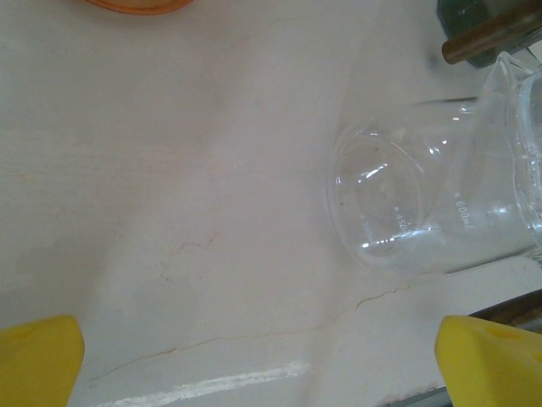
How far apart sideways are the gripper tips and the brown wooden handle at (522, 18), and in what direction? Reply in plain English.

Roughly 17.7 centimetres right for the brown wooden handle at (522, 18).

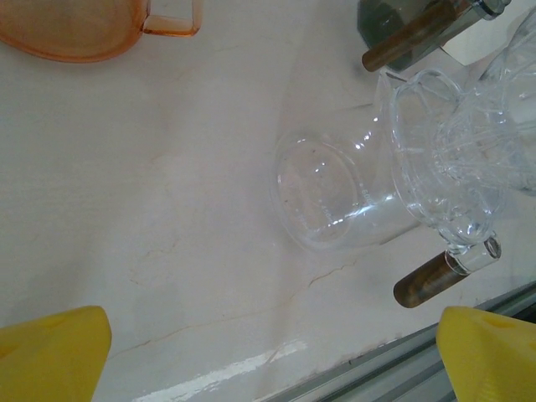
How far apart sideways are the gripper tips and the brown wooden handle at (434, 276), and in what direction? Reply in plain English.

Roughly 10.8 centimetres right for the brown wooden handle at (434, 276).

